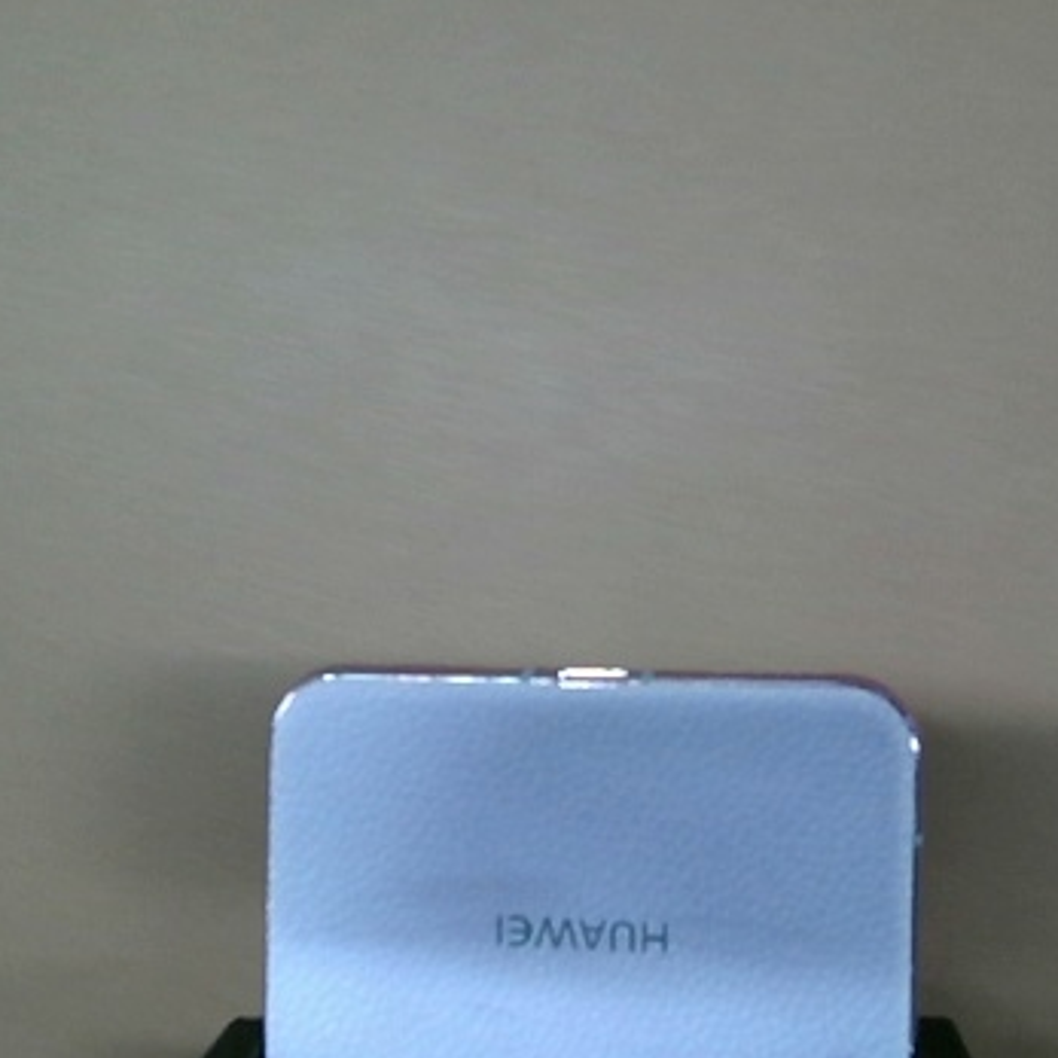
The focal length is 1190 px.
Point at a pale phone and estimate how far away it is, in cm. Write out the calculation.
Pixel: (589, 1019)
Edges: (269, 998), (913, 1004)
Apparent size = sqrt((913 - 269)^2 + (1004 - 998)^2) = 644 px
True size ≈ 7.0 cm
Depth = focal length * true size / apparent size = 1190 * 7.0 / 644 = 12.9 cm
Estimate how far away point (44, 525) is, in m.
0.17
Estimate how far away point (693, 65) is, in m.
0.17
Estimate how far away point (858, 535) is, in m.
0.18
